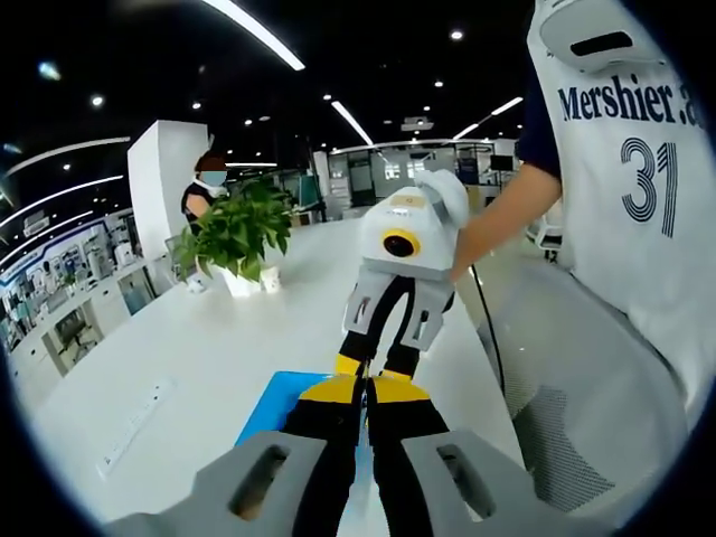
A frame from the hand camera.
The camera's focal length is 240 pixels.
How far off is the point at column 481, row 393 from whoever took this picture? Tell me briefly.
26.5 cm.
How far off is the point at column 272, row 329 from whoever took this picture? Tell me briefly.
49.1 cm.
How far off is the point at column 289, row 247 from whoever took this picture? Tell me briefly.
121.0 cm.
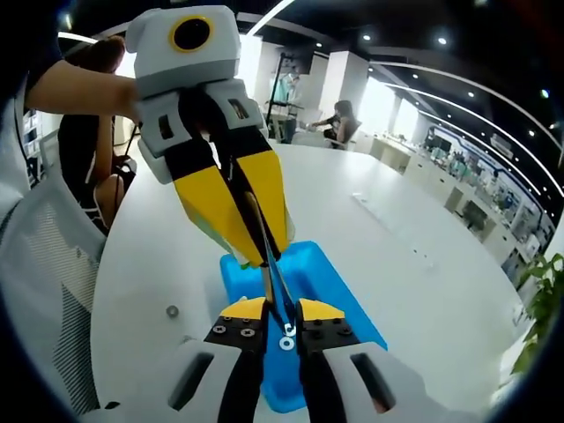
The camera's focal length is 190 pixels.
How far off is the point at column 199, row 194 from whoever took this picture? Tell me briefly.
7.1 cm.
How far off is the point at column 422, row 165 from whoever took this picture? Tell me briefly.
194.0 cm.
How far off is the point at column 207, row 244 from whoever took this picture? Tell me briefly.
26.4 cm.
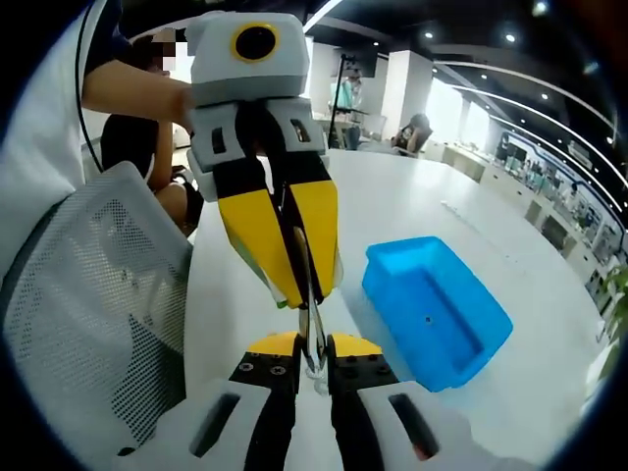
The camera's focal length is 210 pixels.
How far off is the point at column 343, row 298 from whoever took this picture? Tell me briefly.
22.2 cm.
How far off is the point at column 234, row 209 from whoever took this picture? Tell me briefly.
7.6 cm.
How far off is the point at column 348, row 125 from whoever took this picture? Tell me briefly.
206.7 cm.
